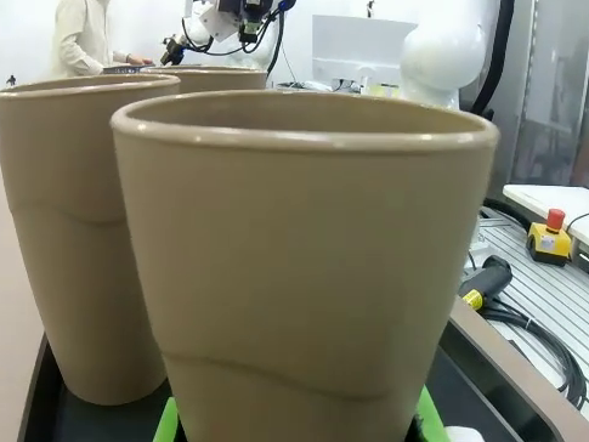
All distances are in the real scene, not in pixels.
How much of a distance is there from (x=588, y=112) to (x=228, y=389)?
3177mm

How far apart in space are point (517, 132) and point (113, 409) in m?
3.583

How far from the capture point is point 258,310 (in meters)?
0.066

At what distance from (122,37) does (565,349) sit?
2816 millimetres

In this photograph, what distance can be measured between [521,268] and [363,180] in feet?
2.583

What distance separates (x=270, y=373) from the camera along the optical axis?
7.2 cm

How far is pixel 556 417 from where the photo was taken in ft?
0.700

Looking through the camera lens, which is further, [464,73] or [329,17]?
[329,17]

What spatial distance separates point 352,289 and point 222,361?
0.027 m

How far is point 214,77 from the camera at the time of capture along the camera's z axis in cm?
24.8

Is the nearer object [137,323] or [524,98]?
[137,323]

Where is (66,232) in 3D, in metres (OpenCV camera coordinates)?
(-0.089, 0.003, 0.157)

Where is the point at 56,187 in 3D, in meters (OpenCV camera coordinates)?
(-0.089, -0.014, 0.148)

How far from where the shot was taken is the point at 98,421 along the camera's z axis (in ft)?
0.628

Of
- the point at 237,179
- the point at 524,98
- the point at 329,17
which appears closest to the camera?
the point at 237,179

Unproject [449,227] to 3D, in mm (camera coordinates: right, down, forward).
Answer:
(25, 1, 67)

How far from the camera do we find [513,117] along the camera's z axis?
3183 millimetres

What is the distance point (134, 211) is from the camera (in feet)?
0.229

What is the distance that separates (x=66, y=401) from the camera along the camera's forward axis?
0.199m

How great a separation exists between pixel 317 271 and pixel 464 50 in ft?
2.005

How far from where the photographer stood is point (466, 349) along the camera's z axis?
0.844 feet

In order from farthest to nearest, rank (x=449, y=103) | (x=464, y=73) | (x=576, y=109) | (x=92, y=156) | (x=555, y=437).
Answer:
1. (x=576, y=109)
2. (x=449, y=103)
3. (x=464, y=73)
4. (x=555, y=437)
5. (x=92, y=156)
